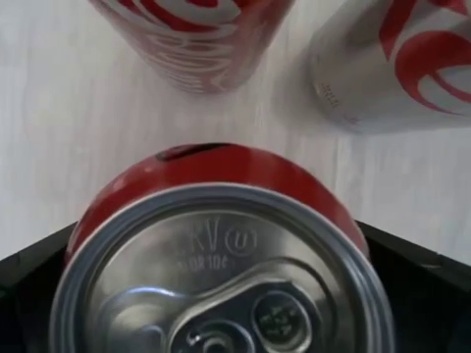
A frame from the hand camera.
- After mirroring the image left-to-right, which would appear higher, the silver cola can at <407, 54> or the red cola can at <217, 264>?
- The silver cola can
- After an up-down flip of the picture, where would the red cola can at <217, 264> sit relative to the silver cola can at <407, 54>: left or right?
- Left
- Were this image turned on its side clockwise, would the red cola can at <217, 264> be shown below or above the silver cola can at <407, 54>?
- Above
